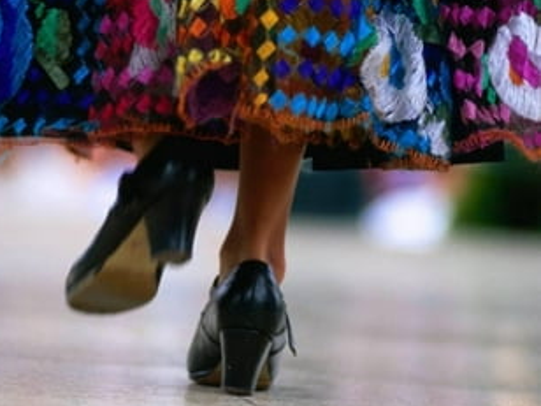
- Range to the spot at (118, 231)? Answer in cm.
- 196 centimetres.
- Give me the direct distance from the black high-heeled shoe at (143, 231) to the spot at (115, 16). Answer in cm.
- 19 centimetres.
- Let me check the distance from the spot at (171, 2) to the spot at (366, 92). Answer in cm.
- 18 centimetres.
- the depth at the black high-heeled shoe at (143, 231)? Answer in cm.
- 195 centimetres.
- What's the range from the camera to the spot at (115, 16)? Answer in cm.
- 195 centimetres.
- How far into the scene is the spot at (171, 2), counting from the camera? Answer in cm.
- 190 centimetres.
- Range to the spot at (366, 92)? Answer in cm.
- 189 centimetres.
